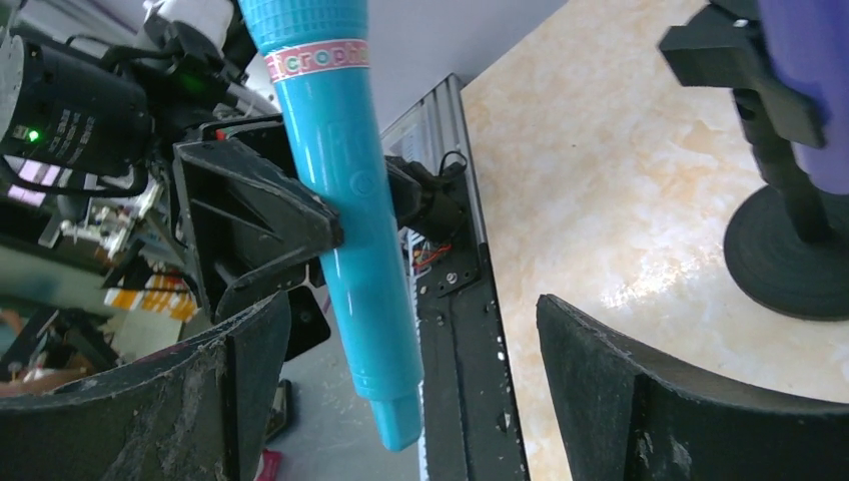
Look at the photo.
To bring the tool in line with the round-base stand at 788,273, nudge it right.
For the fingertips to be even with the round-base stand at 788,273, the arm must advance 9.4 centimetres.
